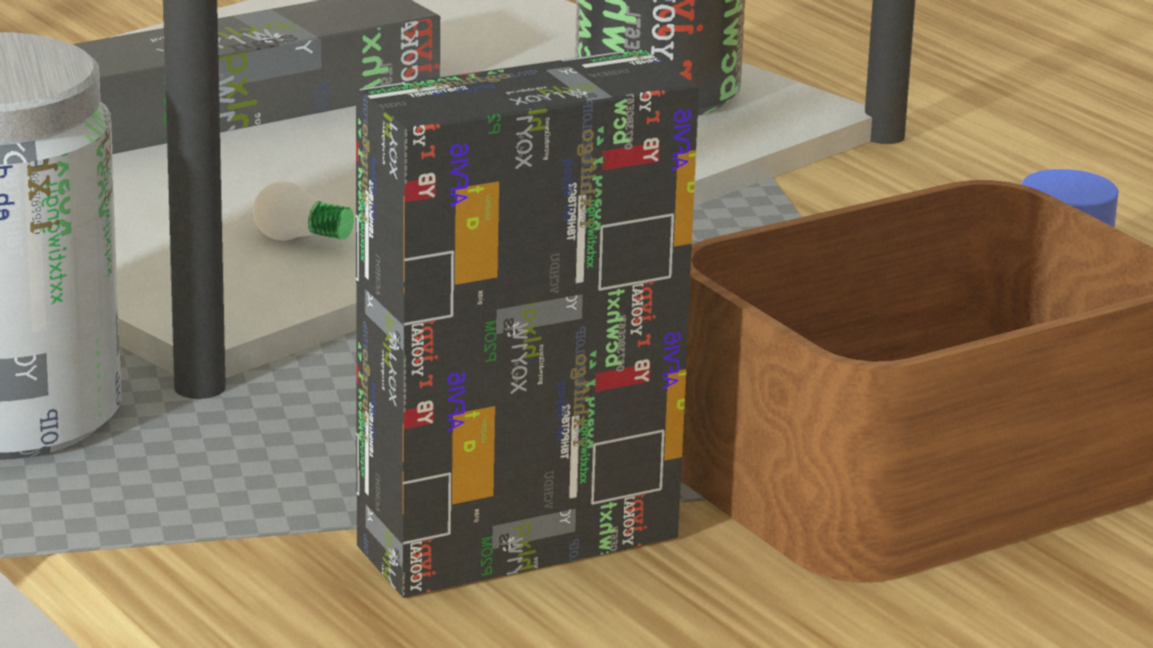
Is it the bin at column 932, row 419 or the bulb at column 299, row 213 that's closer to the camera?
[A] the bulb [B] the bin
[B] the bin
Point column 104, row 41 is how far from the camera?
[A] 371.3 cm [B] 136.7 cm [C] 225.3 cm [D] 611.8 cm
[B] 136.7 cm
What's the depth of the box at column 522, row 315 in this frame?
[A] 47.6 cm [B] 99.9 cm [C] 440.2 cm [D] 209.7 cm
[B] 99.9 cm
Find the depth of point column 827, row 427.
[A] 102.2 cm [B] 627.7 cm [C] 342.8 cm [D] 187.2 cm
[A] 102.2 cm
What is the depth separation between point column 452, row 91 and point column 765, row 20, the farther of the two?
[A] 34.2 cm [B] 100.1 cm [C] 171.0 cm [D] 58.5 cm
[D] 58.5 cm
